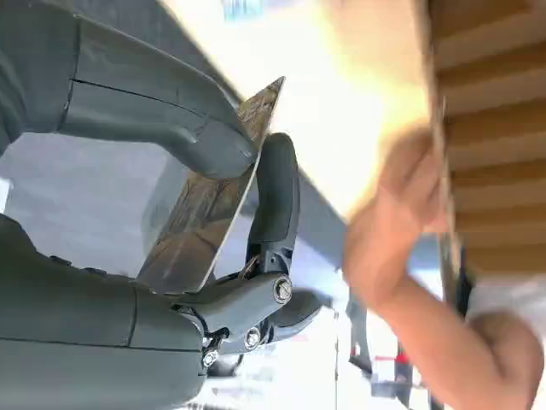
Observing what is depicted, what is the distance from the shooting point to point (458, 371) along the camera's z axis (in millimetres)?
514

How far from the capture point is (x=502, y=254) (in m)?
0.21

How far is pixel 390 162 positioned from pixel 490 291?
373 millimetres

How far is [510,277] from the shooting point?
20.7 cm

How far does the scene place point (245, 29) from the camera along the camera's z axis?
236 mm

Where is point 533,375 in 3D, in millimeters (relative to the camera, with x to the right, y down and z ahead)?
(356, 234, 529)

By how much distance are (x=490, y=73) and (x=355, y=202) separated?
1.092 feet

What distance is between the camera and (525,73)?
145 millimetres

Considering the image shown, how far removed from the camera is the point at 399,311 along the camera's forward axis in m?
0.49

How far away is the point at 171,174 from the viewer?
1.38m

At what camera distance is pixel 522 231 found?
191mm

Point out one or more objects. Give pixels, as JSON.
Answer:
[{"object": "card", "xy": [211, 206]}]

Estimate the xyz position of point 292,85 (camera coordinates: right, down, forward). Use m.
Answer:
(0.014, -0.091, 0.285)
